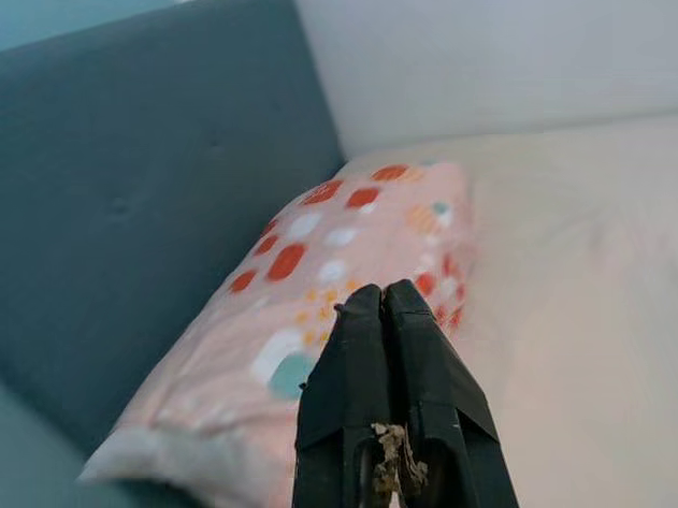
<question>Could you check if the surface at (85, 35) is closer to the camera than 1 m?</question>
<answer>yes</answer>
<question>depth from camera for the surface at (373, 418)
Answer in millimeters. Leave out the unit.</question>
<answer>65</answer>
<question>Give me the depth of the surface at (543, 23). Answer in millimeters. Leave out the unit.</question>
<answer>835</answer>
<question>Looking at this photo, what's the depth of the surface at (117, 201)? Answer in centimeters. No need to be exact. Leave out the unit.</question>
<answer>57</answer>
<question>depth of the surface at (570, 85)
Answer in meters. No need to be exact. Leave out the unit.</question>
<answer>0.88</answer>
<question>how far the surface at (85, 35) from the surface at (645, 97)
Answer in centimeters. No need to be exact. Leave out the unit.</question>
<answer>97</answer>
